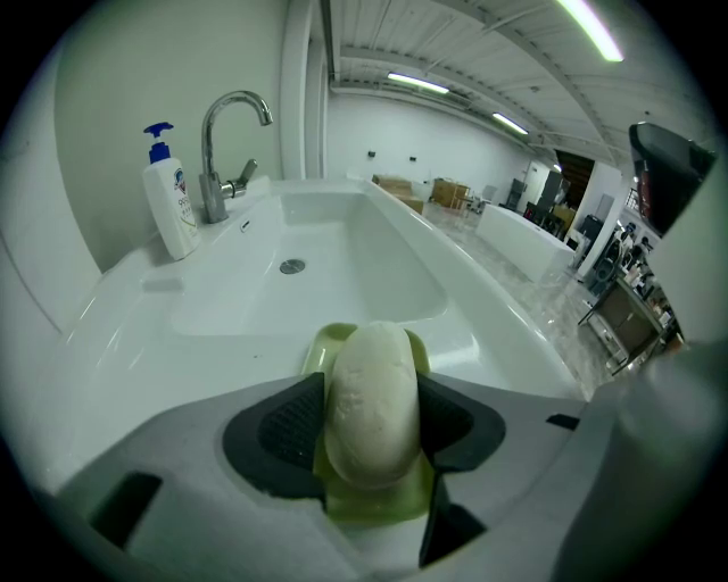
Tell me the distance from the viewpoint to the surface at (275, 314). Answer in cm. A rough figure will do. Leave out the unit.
32
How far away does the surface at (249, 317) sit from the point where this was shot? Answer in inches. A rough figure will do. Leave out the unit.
12
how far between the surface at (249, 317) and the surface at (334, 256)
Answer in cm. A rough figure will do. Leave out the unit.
28
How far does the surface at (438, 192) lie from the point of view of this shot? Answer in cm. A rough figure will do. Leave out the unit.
403
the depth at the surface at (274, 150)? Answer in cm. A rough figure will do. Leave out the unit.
104
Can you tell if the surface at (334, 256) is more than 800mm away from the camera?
no
